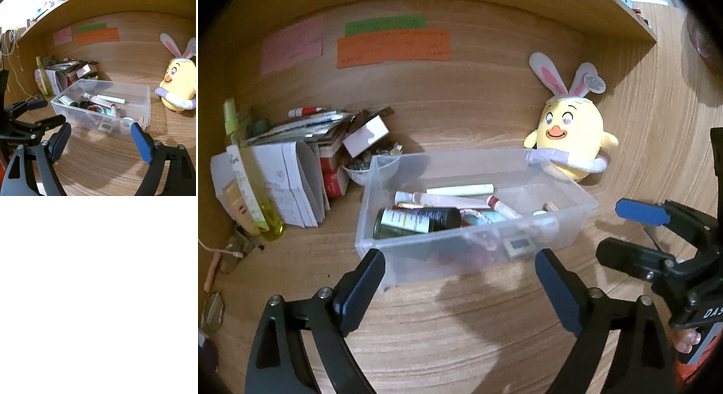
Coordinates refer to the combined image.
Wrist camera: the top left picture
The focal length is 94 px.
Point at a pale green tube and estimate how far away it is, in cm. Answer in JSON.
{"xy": [111, 99], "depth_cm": 33.0}
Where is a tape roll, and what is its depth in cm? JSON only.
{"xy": [126, 126], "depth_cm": 17.4}
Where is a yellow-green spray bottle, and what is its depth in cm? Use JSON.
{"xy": [43, 78], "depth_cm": 37.8}
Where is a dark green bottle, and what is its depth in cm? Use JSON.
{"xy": [68, 101], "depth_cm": 25.1}
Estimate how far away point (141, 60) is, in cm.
33.2
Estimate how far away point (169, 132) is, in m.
0.192
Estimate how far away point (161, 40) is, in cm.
23.9
